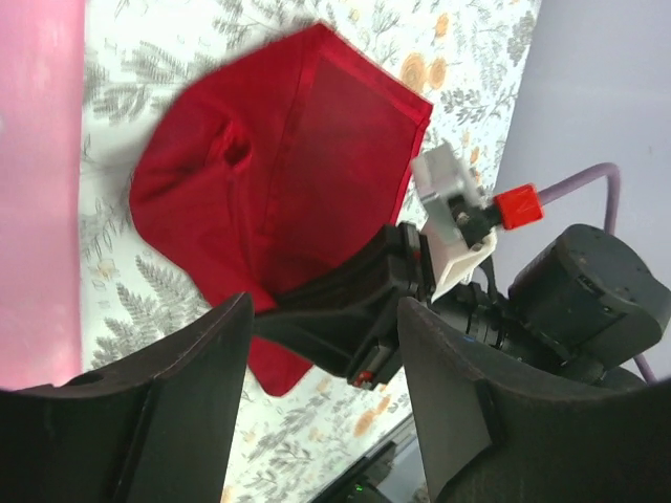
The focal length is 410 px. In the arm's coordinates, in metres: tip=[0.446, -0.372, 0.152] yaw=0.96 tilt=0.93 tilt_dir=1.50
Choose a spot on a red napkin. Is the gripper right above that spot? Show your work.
Red napkin: pixel (271, 172)
Going straight down, the gripper lands at: (163, 225)
Error right in the image: about 0.083 m
Error up in the image: about 0.010 m
Image right, in the arm's axes = (cos(yaw), sin(yaw)) = (cos(0.96), sin(0.96)) = (0.574, 0.819)
Image up, in the arm's axes = (-sin(yaw), cos(yaw)) = (-0.819, 0.574)
Move = error right * image right + error up * image up = 0.083 * (0.574, 0.819) + 0.010 * (-0.819, 0.574) = (0.039, 0.074) m
Goal = tip + move = (0.446, -0.372) + (0.039, 0.074) = (0.485, -0.298) m
Distance to move = sqrt(0.039^2 + 0.074^2) = 0.084 m
Lined up (within 0.02 m)? 0.084 >= 0.02, so no
